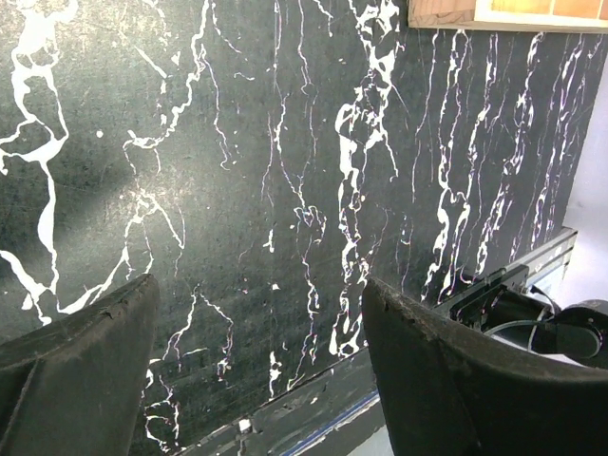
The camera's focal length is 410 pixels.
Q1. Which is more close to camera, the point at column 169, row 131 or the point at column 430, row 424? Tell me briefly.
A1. The point at column 430, row 424, it seems.

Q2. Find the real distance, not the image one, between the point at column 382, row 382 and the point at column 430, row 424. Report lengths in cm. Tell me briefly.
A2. Estimated: 3.5cm.

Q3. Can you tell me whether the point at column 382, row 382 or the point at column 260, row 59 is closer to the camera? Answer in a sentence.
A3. The point at column 382, row 382 is closer to the camera.

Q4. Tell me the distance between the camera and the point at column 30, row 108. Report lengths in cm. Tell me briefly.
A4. Estimated at 15.6cm.

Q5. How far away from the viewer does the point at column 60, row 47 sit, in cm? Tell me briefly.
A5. 15.8cm, roughly.

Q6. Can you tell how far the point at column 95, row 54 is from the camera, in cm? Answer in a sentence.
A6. The point at column 95, row 54 sits about 16.8cm away.

